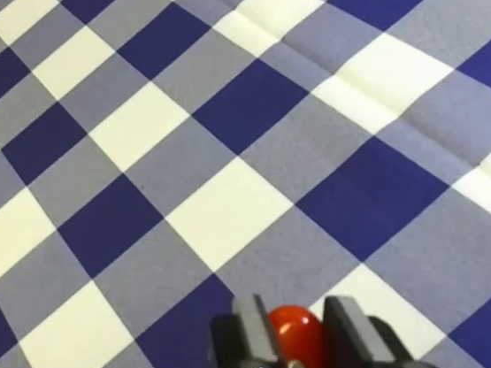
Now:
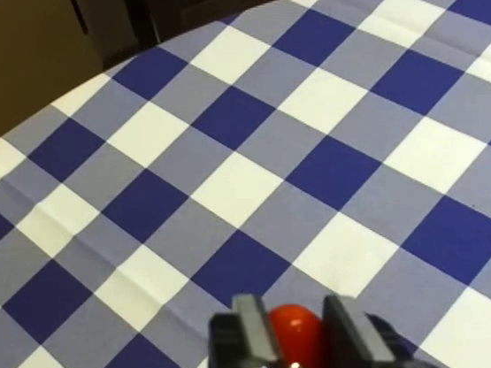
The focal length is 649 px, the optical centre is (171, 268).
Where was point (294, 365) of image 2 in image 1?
on the gripper
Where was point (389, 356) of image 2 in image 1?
on the gripper
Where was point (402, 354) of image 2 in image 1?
on the gripper
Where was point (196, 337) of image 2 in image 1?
out of view
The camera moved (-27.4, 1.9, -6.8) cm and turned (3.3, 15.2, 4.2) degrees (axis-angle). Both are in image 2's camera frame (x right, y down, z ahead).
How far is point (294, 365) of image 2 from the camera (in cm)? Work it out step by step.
Same point in image 1: it moves with the camera, so can't triangulate
Estimated depth ≈ 15.6 cm
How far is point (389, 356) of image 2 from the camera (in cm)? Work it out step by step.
Same point in image 1: it moves with the camera, so can't triangulate
Estimated depth ≈ 13.7 cm
